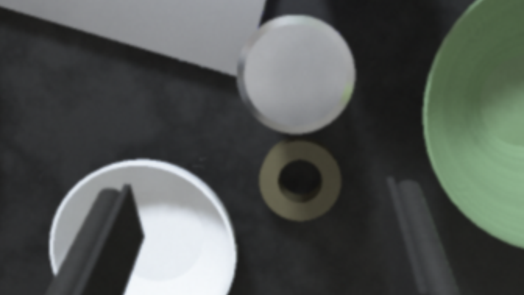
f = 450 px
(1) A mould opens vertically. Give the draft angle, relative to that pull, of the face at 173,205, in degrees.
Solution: 89
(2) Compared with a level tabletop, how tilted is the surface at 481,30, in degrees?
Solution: 48
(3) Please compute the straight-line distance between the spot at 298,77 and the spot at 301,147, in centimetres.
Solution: 13
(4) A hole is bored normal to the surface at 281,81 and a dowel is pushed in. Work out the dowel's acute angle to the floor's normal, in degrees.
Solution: 0
